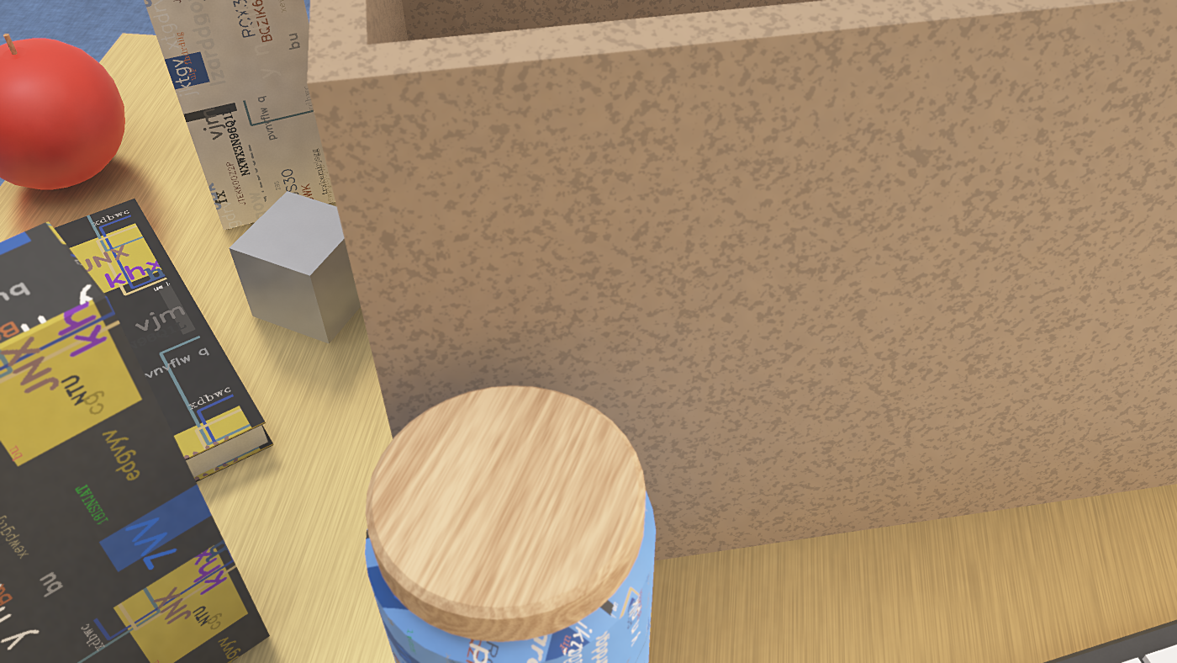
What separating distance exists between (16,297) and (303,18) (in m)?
0.253

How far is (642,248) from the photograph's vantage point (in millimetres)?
287

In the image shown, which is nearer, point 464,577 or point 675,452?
point 464,577

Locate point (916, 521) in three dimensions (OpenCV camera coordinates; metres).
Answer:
(0.126, 0.073, 0.413)

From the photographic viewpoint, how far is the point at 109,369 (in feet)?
0.892

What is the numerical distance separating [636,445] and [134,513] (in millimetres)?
152

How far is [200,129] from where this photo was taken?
19.42 inches

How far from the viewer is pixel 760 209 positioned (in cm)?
28.3

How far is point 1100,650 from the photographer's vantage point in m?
0.361

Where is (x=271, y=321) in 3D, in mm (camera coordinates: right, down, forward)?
(-145, -4, 491)

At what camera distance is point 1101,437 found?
39.0cm

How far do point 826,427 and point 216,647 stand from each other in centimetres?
22.0

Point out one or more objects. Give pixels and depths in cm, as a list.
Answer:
- block [298, 267]: 45.5 cm

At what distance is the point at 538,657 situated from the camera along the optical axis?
0.856 ft

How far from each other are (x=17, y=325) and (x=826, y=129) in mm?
200

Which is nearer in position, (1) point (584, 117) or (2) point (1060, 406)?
(1) point (584, 117)

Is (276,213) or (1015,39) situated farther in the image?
(276,213)

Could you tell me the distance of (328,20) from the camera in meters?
0.253
